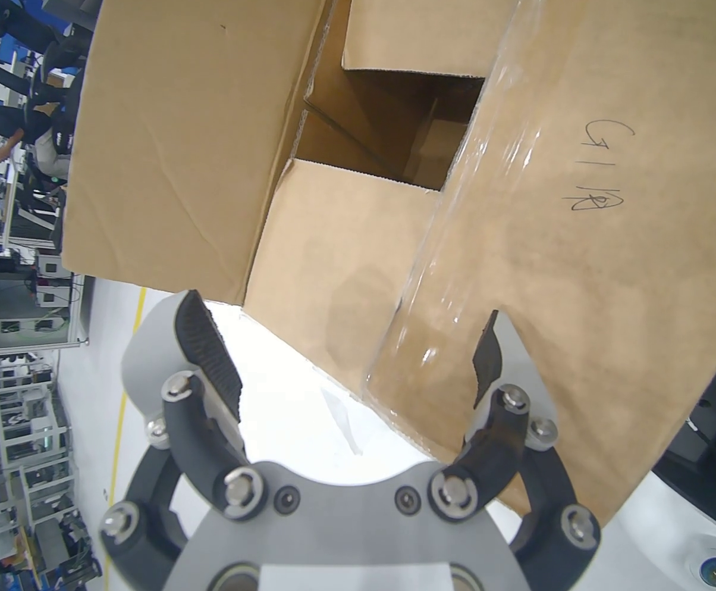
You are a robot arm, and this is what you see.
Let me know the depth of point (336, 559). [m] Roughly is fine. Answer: In this image, the depth of point (336, 559) is roughly 0.05 meters.
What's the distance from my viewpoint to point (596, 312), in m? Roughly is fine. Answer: Along the camera's viewing axis, point (596, 312) is 0.10 meters out.
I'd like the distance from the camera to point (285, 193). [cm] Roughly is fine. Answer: Point (285, 193) sits 19 centimeters from the camera.
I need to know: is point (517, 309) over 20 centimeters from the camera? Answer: no
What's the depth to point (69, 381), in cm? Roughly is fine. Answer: The estimated depth of point (69, 381) from the camera is 331 centimeters.
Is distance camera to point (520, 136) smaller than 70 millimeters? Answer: no
